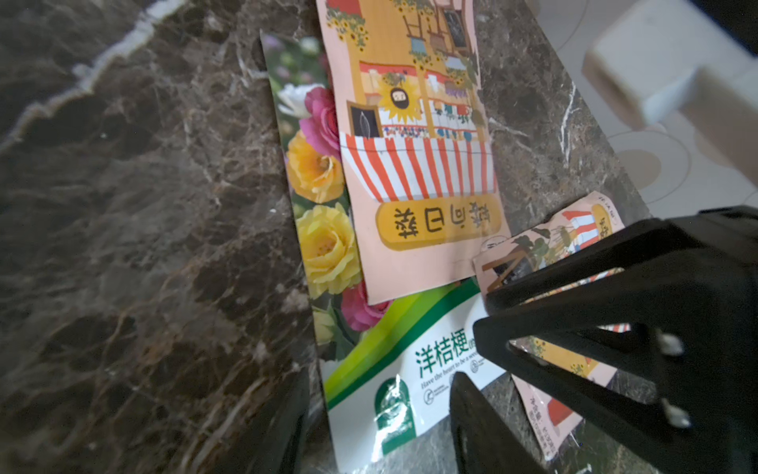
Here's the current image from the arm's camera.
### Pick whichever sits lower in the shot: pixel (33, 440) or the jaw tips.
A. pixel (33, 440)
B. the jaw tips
A

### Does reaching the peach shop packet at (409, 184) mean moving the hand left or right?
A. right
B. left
A

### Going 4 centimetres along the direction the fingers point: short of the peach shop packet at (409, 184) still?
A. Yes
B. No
A

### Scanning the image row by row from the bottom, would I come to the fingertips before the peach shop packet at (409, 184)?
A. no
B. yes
B

